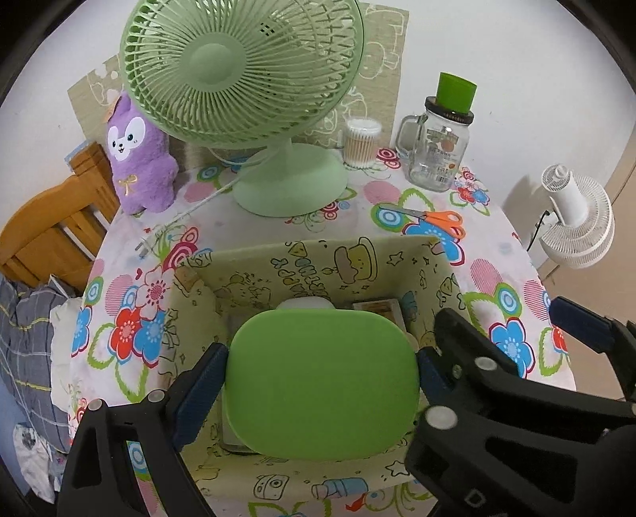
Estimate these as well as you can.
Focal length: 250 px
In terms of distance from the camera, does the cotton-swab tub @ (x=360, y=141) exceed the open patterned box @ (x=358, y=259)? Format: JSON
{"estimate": true}
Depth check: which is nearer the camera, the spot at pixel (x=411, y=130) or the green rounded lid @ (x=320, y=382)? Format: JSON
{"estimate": "green rounded lid @ (x=320, y=382)"}
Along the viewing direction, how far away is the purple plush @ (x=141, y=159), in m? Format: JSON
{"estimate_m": 0.259}
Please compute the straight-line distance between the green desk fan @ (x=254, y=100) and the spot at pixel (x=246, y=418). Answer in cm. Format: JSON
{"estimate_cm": 21.1}
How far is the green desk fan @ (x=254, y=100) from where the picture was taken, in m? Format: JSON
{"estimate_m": 0.149}
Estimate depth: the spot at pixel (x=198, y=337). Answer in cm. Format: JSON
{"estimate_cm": 16.2}
